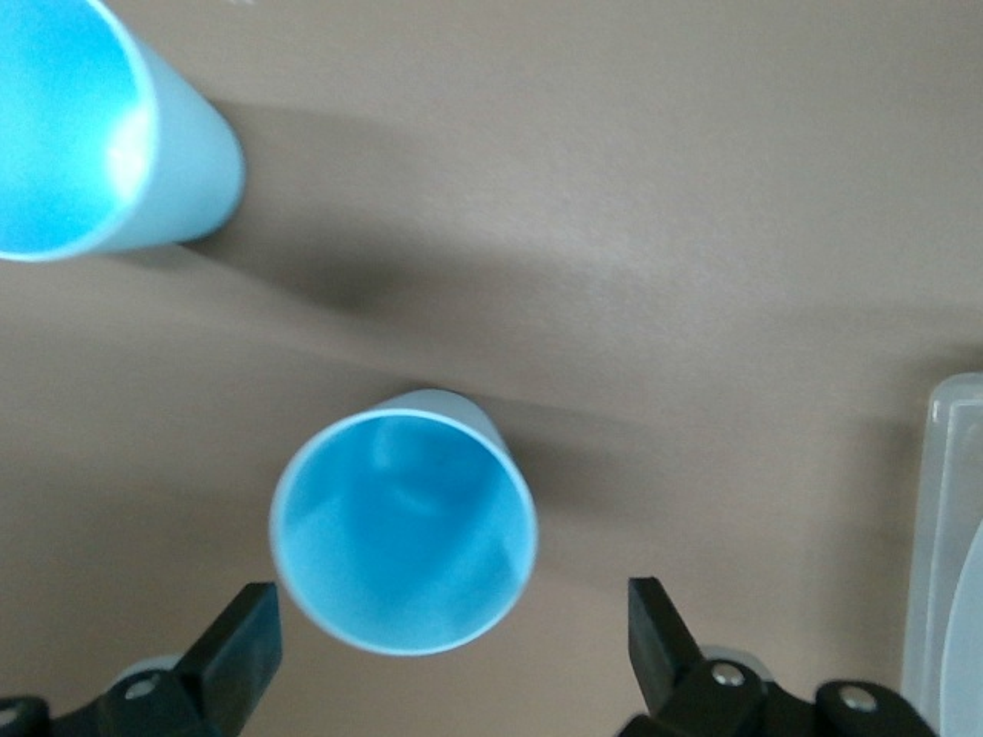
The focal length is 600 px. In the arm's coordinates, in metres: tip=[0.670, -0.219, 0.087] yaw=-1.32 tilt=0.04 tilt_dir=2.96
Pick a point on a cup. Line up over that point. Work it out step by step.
Cup: pixel (404, 515)
Going straight down, the gripper lands at: (472, 473)
Error right in the picture ≈ -0.028 m
Error up in the picture ≈ -0.014 m
Picture right, in the arm's axes = (cos(yaw), sin(yaw)) = (cos(-1.32), sin(-1.32)) = (0.248, -0.969)
Picture up, in the arm's axes = (-sin(yaw), cos(yaw)) = (0.969, 0.248)
Move = error right × picture right + error up × picture up = -0.028 × (0.248, -0.969) + (-0.014) × (0.969, 0.248) = (-0.021, 0.024) m
New position = tip + move = (0.670, -0.219) + (-0.021, 0.024) = (0.649, -0.195) m
Distance to move = √((-0.021)² + 0.024²) = 0.032 m
Already lined up (within 0.02 m)? 0.032 ≥ 0.02, so no
